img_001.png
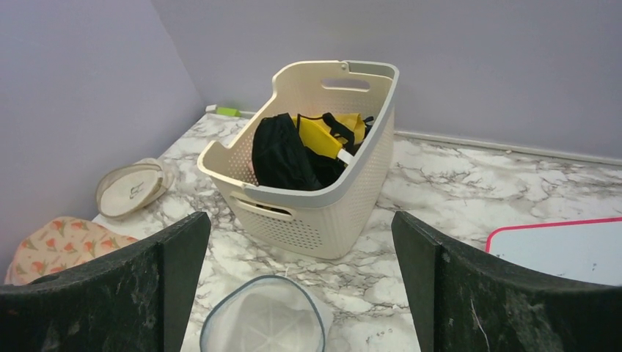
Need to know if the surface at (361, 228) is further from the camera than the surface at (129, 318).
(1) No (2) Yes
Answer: (2)
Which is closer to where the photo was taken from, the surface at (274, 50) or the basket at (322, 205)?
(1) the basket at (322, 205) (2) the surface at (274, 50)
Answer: (1)
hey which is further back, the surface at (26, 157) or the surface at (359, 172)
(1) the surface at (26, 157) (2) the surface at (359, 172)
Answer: (1)
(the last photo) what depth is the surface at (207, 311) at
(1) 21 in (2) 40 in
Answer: (1)
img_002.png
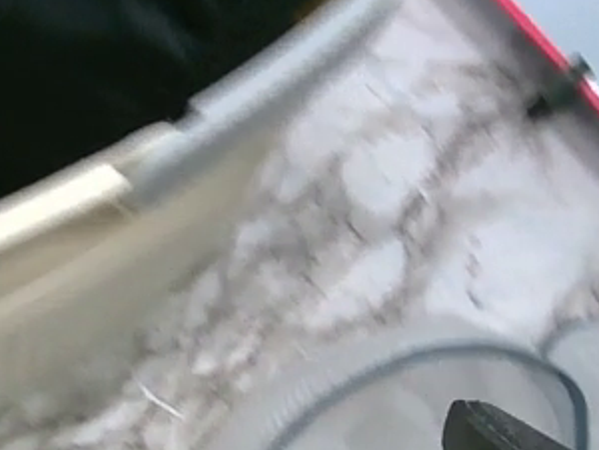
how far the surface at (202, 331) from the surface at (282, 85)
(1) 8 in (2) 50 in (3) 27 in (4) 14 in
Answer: (1)
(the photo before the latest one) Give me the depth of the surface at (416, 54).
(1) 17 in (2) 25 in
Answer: (2)
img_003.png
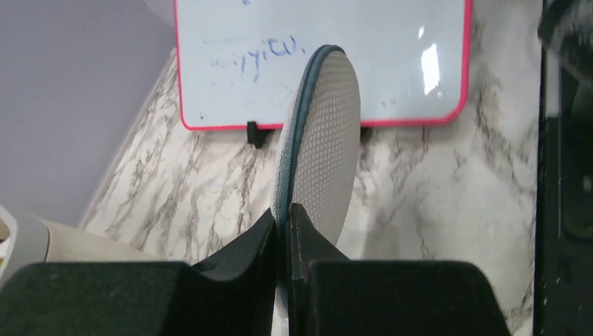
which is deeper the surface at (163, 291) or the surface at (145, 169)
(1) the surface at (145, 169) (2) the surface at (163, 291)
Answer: (1)
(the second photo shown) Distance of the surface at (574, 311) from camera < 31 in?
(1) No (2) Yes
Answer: (2)
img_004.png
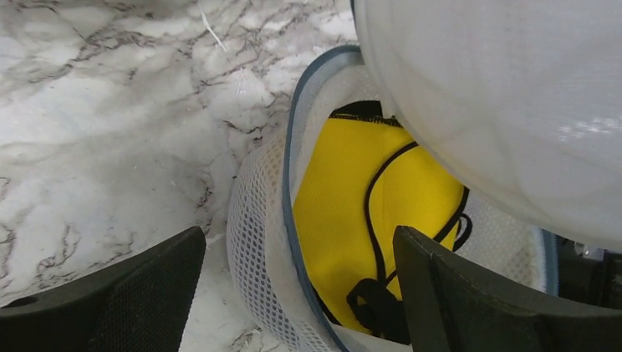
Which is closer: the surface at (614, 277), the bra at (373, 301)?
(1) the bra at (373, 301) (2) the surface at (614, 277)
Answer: (1)
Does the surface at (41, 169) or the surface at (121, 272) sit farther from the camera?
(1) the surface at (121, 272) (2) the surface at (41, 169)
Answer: (2)
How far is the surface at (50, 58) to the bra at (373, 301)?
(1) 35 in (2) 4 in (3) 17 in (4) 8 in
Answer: (4)
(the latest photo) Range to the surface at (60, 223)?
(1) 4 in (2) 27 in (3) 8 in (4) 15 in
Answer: (3)
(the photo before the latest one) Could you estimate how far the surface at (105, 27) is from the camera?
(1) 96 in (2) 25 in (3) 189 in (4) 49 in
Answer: (2)
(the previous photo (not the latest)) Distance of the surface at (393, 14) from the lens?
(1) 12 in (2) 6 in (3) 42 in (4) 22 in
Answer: (1)
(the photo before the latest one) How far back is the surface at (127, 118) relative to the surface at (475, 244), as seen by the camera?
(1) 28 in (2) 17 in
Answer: (2)
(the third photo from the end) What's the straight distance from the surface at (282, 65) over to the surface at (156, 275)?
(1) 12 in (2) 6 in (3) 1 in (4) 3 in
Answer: (2)
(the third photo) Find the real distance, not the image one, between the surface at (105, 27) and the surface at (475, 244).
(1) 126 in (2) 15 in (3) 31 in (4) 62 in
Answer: (3)
